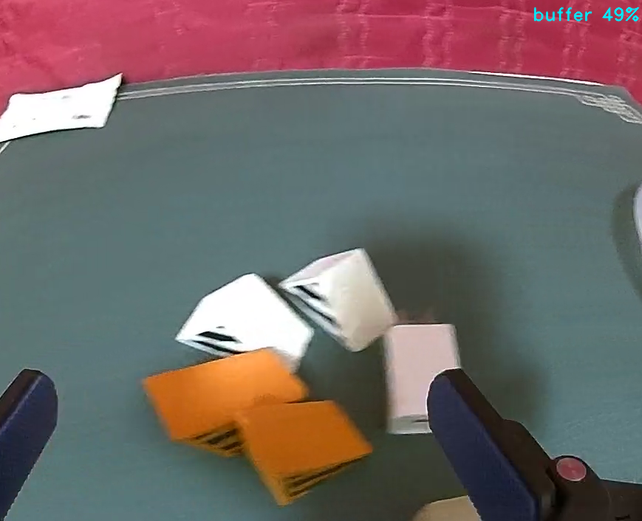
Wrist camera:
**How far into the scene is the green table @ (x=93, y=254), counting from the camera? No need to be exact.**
approximately 252 mm

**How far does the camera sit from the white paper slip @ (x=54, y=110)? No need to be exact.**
approximately 396 mm

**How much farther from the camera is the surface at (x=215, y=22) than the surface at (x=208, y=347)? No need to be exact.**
approximately 224 mm

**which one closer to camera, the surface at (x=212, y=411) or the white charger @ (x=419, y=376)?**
the surface at (x=212, y=411)

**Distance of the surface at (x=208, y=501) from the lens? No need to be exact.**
approximately 154 mm

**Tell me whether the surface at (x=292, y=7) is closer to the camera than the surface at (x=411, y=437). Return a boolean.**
false

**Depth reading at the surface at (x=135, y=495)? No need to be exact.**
approximately 152 mm

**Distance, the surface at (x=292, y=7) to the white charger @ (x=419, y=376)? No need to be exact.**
approximately 406 mm

